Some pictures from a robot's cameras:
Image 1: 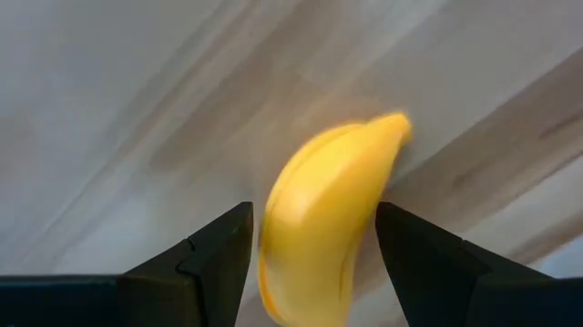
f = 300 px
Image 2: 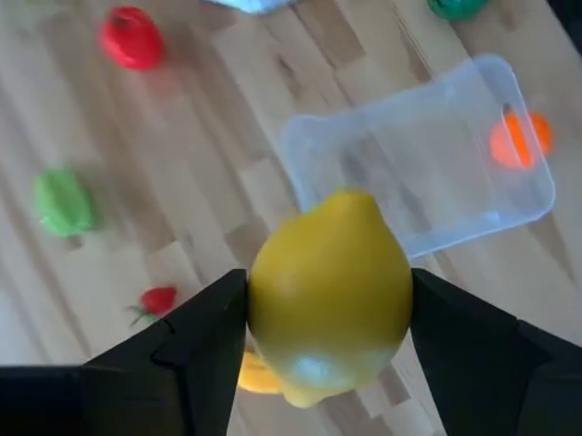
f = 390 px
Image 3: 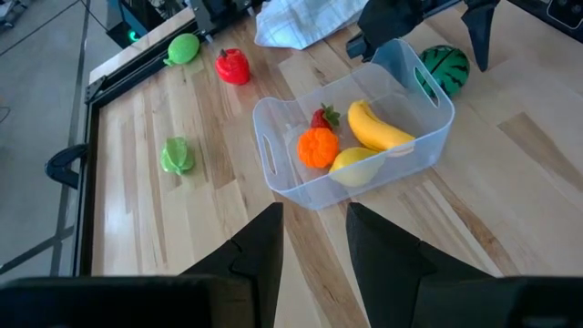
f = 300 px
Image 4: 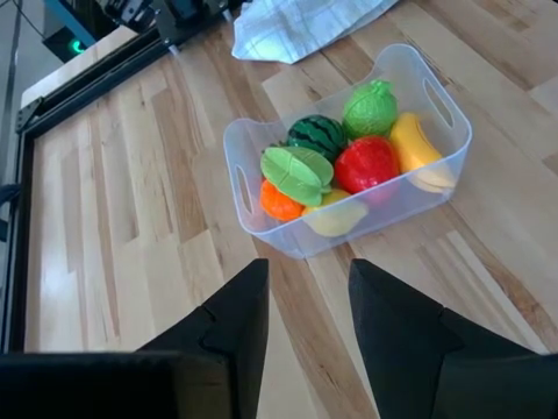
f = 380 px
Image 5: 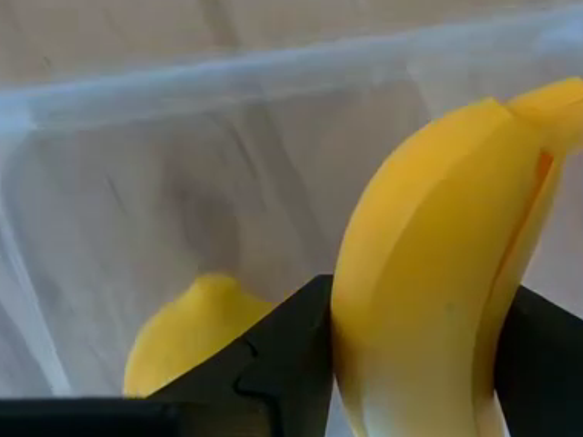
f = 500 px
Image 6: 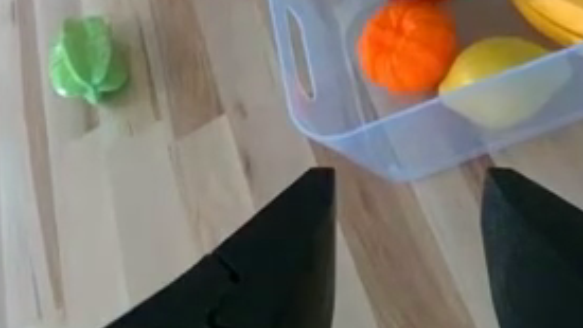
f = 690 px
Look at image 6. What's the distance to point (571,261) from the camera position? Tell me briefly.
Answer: Depth: 73 mm.
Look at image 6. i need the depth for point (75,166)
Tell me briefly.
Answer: Maybe 474 mm.
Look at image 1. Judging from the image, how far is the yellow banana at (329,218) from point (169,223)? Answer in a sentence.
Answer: They're about 62 mm apart.
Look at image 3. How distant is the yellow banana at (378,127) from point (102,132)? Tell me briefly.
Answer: About 575 mm apart.
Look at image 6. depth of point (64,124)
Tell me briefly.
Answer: Around 495 mm.
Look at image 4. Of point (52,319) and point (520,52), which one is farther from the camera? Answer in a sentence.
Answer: My answer is point (52,319).
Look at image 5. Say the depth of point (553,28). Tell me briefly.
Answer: Close to 130 mm.
